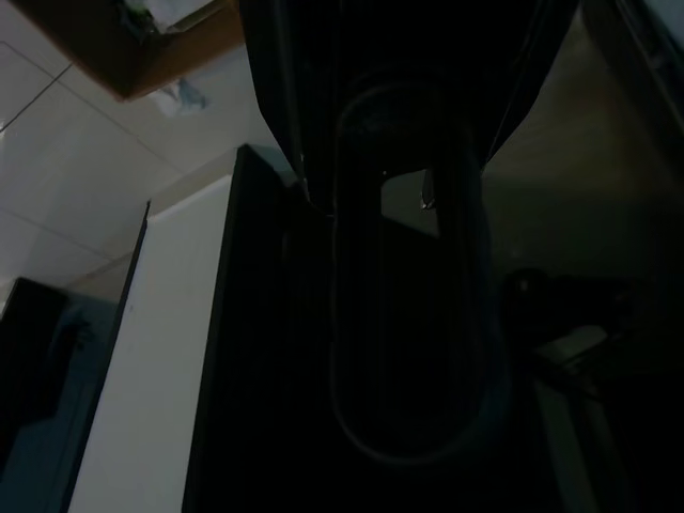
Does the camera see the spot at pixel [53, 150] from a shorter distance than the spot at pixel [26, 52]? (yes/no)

no

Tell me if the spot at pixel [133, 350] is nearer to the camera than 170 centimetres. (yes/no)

yes

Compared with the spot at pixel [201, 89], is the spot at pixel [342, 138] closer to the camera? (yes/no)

yes

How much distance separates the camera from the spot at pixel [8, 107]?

Somewhere near 85.2 centimetres.

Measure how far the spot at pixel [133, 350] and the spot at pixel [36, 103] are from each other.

Estimated: 54.2 centimetres.

